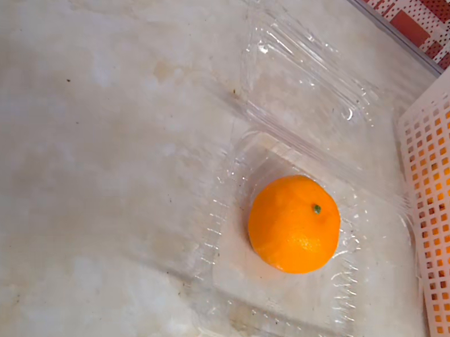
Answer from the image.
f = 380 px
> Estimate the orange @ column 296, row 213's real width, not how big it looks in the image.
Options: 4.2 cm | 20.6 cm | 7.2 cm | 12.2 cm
7.2 cm
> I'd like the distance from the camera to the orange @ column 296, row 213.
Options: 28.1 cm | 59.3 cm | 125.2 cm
28.1 cm
